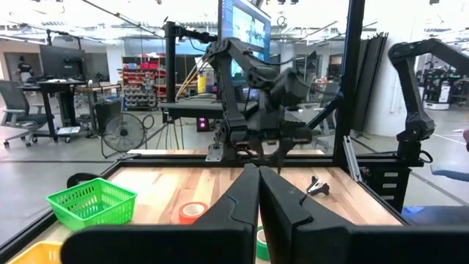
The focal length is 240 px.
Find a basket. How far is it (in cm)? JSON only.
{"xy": [95, 202], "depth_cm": 52.3}
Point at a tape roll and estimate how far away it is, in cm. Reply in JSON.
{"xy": [193, 209], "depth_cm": 53.4}
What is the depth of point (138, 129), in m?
3.217
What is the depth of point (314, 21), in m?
4.151
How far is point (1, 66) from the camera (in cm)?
361.2
